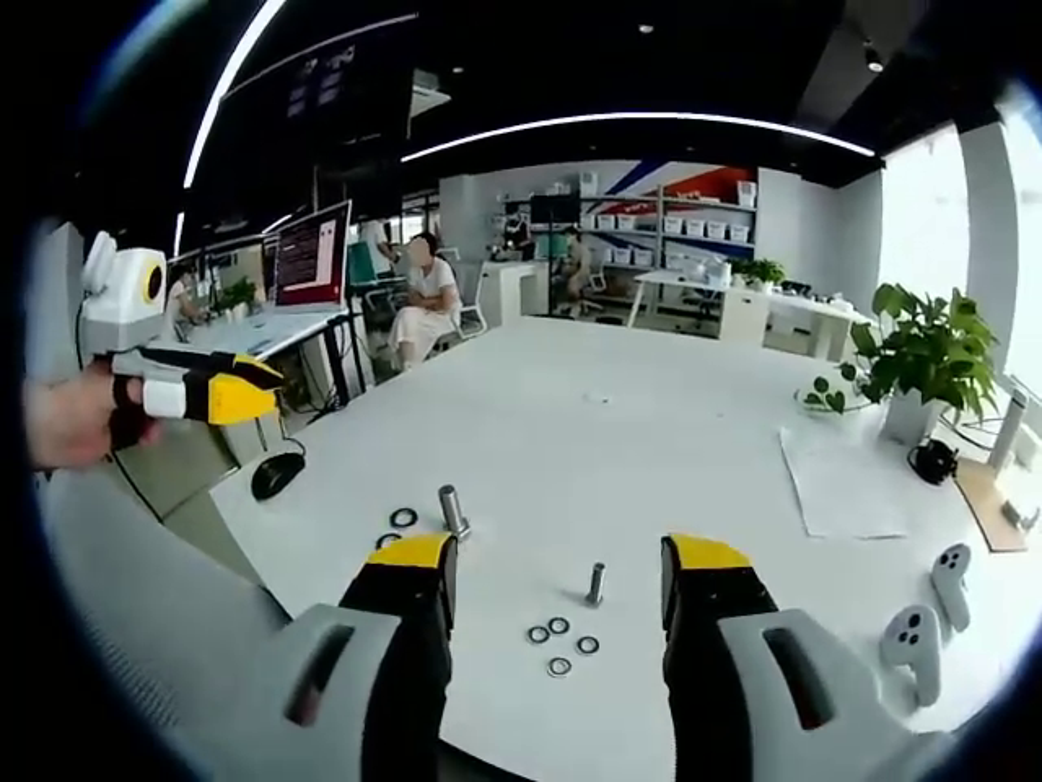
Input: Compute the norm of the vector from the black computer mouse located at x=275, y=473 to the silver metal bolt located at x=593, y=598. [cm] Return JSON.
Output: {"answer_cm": 47.4}
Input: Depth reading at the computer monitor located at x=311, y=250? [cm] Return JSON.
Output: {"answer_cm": 63.6}
